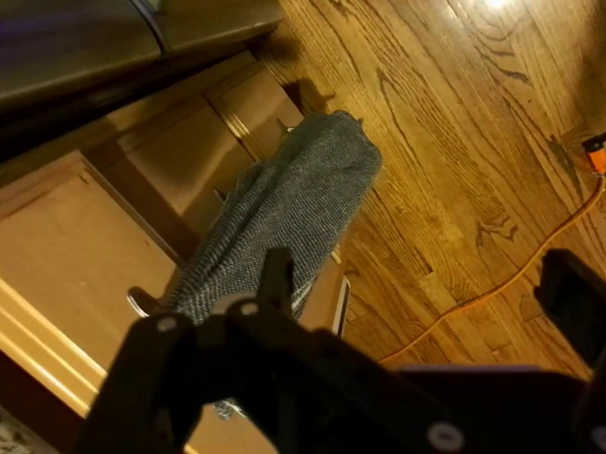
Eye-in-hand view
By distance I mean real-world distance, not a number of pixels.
(1) Q: distance between pixel (180, 275) and pixel (473, 183)? Tell me briefly.
Solution: It comes to 84.7 cm.
(2) Now determine: pixel (473, 183) or pixel (571, 257), which is farther from the camera? Tell me briefly.
Solution: Pixel (473, 183), it's more distant.
(3) I want to know how far pixel (423, 227) is from the camera. Tell me briefly.
Solution: Looks like 112.0 cm.
(4) Tell me how much more distant pixel (445, 183) is than pixel (180, 275). Tell me briefly.
Solution: 69.4 cm behind.
